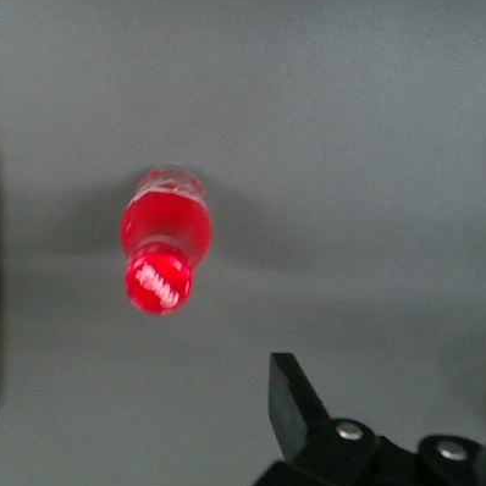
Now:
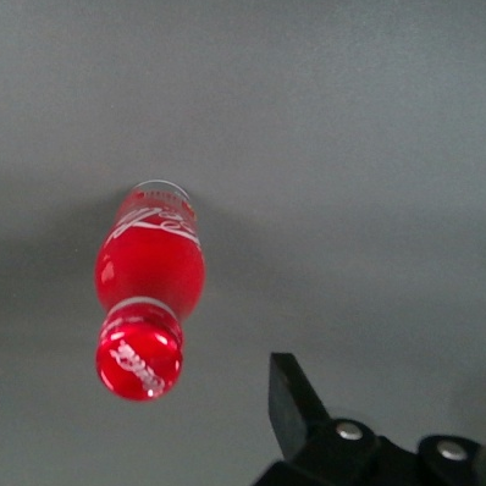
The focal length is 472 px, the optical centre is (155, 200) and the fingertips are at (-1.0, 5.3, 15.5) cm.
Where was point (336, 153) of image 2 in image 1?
[328, 135]
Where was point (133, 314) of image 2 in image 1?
[152, 247]
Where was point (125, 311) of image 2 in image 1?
[145, 246]
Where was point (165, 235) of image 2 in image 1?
[177, 197]
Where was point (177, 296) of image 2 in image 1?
[188, 240]
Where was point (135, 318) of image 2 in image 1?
[154, 249]
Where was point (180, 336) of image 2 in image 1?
[190, 269]
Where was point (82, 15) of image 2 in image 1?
[103, 19]
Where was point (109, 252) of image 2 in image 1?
[130, 211]
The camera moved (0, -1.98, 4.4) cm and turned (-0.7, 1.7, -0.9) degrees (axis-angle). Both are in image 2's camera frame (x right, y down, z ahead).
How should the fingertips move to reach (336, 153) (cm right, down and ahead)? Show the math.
In image 1: (328, 135)
Lens distortion: small
With the camera's turn undone = (328, 135) rotated by (0.7, -1.7, 0.9) degrees = (314, 132)
Disparity in x = 314 - 336 = -22 px
Pixels from centre = 314 - 155 = 159 px
Depth = (focal length · move right - pixels from centre · move ahead) / disparity = (472 · 0 - 159 · 4.4) / (-22) = (0 - 699.6) / (-22) = -699.6 / (-22) = 31.8 cm
Right of the camera = (x - centre x) · depth / focal length = (336 - 155) · 31.8 / 472 = 12.2 cm
Down from the camera = (y - centre y) · depth / focal length = (153 - 200) · 31.8 / 472 = -3.2 cm
From the fingertips = (right, down, depth) - fingertips = (12.2, -3.2, 31.8) - (-1.0, 5.3, 15.5) = (13.2, -8.5, 16.3) cm
Between the fingers? no
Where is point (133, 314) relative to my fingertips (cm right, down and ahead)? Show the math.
In image 1: (152, 247)
Lens distortion: small
With the camera's turn undone = (152, 247) rotated by (0.7, -1.7, 0.9) degrees = (137, 241)
Disparity in y = 241 - 314 = -73 px
Pixels from centre = 241 - 200 = 41 px
Depth = (focal length · move down - pixels from centre · move ahead) / disparity = (472 · (-1.98) - 41 · 4.4) / (-73) = (-934.56 - 180.4) / (-73) = -1114.96 / (-73) = 15.3 cm
Right of the camera = (x - centre x) · depth / focal length = (133 - 155) · 15.3 / 472 = -0.7 cm
Down from the camera = (y - centre y) · depth / focal length = (314 - 200) · 15.3 / 472 = 3.7 cm
From the fingertips = (right, down, depth) - fingertips = (-0.7, 3.7, 15.3) - (-1.0, 5.3, 15.5) = (0.3, -1.6, -0.2) cm
Between the fingers? maybe
